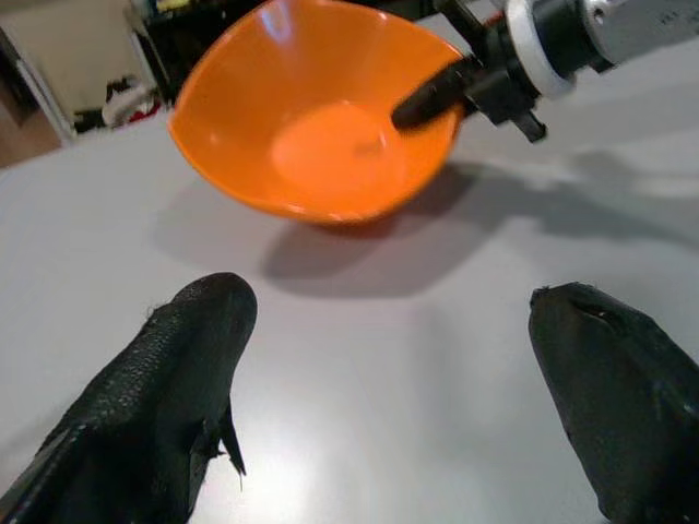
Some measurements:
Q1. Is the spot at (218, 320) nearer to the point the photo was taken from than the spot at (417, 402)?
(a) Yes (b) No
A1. (a) Yes

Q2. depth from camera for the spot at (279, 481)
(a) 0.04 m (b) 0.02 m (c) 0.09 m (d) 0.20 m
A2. (d) 0.20 m

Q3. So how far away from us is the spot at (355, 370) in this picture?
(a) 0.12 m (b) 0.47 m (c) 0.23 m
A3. (c) 0.23 m

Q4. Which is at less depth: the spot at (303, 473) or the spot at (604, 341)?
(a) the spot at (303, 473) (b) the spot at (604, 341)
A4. (b) the spot at (604, 341)

